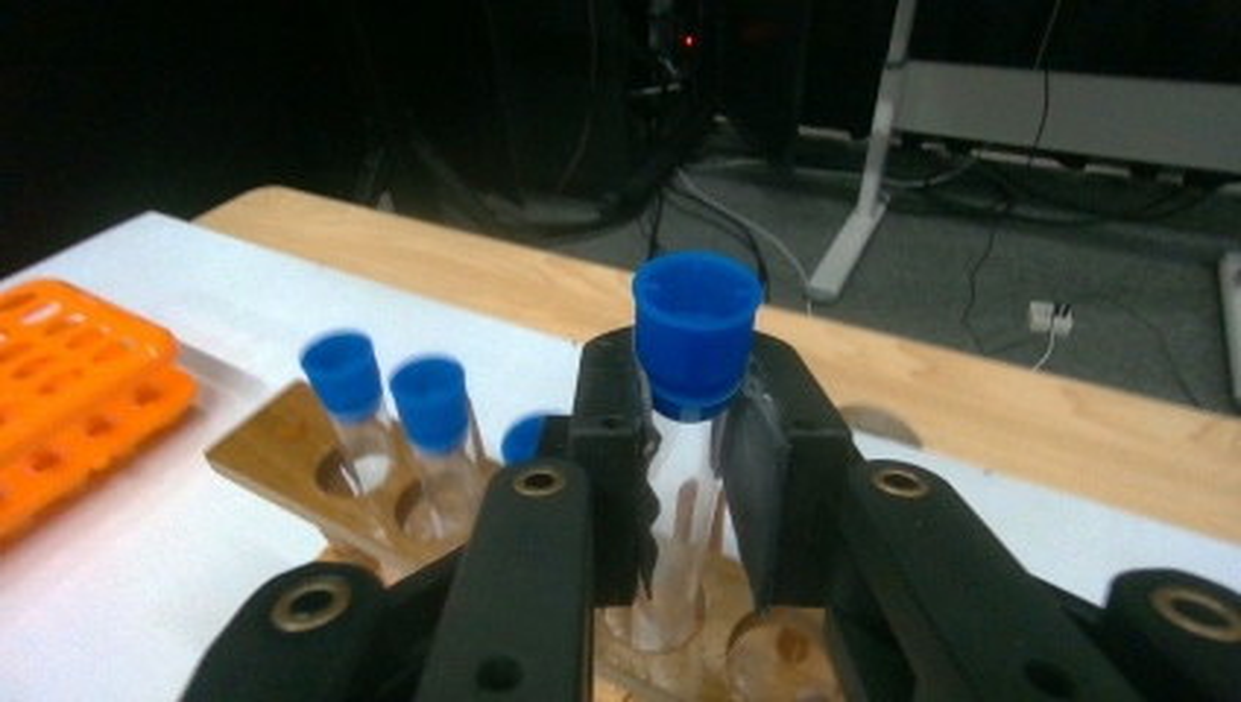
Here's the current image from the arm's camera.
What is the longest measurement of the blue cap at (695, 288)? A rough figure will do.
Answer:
The actual length of the blue cap at (695, 288) is close to 2 cm.
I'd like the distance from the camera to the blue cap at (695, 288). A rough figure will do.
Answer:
Along the camera's viewing axis, the blue cap at (695, 288) is 7 cm out.
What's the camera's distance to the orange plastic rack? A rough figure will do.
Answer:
The camera sees the orange plastic rack at a depth of 27 cm.
